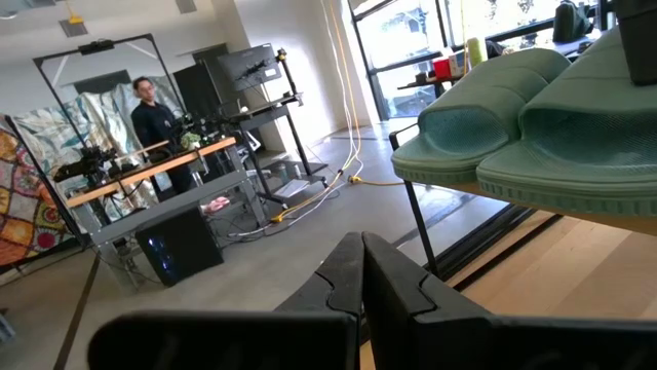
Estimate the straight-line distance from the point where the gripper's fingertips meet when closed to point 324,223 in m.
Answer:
2.525

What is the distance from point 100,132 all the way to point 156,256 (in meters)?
1.425

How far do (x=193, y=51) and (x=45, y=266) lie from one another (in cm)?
310.8

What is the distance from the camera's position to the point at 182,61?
337.5cm

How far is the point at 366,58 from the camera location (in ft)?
14.982

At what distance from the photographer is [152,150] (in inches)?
106.55

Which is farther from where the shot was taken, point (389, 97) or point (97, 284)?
point (389, 97)

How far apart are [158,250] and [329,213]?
4.310ft

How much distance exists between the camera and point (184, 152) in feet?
8.619

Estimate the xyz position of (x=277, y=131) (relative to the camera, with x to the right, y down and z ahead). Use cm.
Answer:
(-62.1, -66.6, 383.5)

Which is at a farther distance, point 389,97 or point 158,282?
point 389,97

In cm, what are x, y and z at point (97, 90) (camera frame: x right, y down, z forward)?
(-212.7, -88.7, 298.1)

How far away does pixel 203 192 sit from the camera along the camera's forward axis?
2653 mm

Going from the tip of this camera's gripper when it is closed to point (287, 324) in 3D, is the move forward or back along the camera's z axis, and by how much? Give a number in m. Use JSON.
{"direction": "back", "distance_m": 0.075}

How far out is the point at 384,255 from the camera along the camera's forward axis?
8.4 centimetres

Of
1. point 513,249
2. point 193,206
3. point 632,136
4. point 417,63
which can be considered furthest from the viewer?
point 417,63

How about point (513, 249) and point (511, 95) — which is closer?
point (511, 95)

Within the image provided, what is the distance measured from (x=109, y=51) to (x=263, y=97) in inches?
56.75

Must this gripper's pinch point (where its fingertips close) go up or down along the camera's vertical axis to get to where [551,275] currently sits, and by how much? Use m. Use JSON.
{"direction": "down", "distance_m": 0.071}

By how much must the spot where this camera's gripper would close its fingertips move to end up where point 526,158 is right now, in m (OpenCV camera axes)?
(0.092, -0.035, 0.064)

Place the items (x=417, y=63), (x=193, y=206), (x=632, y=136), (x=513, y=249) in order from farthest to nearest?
(x=417, y=63) → (x=193, y=206) → (x=513, y=249) → (x=632, y=136)

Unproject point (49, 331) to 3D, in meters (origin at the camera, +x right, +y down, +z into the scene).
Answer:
(-2.087, 1.054, 2.435)

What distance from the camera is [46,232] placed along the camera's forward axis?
3.911 metres

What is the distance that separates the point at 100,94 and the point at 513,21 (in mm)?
3825

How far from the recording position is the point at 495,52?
8.251ft

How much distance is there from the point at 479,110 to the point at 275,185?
3.252m

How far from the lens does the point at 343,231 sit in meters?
2.391
